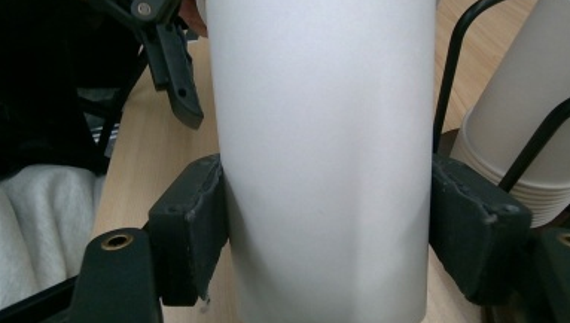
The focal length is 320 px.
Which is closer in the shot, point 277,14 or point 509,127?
point 277,14

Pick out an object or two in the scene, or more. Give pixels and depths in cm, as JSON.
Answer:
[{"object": "cup", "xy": [325, 151], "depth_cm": 7.0}]

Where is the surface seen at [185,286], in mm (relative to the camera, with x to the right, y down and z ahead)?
(-21, 26, 69)

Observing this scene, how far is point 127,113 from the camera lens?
35.0cm

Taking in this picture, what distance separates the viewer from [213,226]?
0.079 metres

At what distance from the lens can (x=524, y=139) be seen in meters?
0.157

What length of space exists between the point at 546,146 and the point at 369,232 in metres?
0.136

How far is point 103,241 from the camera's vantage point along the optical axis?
6.7 cm

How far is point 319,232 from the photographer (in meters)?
0.074

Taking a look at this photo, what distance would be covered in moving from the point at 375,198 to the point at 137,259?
0.050m

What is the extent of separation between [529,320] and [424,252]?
2.7 centimetres

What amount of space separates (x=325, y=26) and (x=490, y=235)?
5.4 centimetres

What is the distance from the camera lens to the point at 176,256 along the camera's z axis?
0.220 feet

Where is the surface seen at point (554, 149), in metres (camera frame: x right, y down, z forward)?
(0.131, -0.006, 0.151)

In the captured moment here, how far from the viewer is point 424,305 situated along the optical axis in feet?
0.288

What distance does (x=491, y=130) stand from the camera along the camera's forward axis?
0.173 metres

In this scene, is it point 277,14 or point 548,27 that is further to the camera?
point 548,27

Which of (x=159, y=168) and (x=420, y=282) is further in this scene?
(x=159, y=168)
